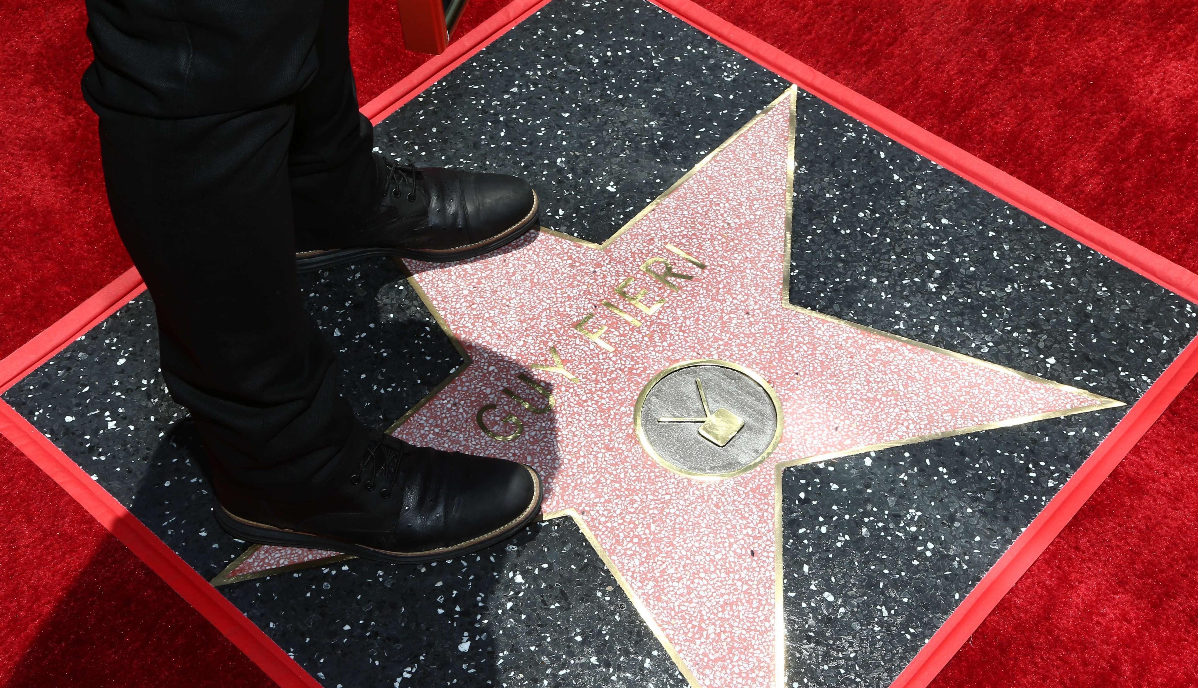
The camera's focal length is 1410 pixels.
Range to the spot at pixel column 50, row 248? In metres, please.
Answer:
Approximately 1.55 m.
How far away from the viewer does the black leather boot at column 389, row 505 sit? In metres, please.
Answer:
I'd say 1.28 m.
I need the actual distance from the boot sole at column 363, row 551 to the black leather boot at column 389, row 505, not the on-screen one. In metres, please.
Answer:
They're about 0.06 m apart.
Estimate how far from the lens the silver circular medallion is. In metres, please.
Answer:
It's roughly 1.41 m from the lens.
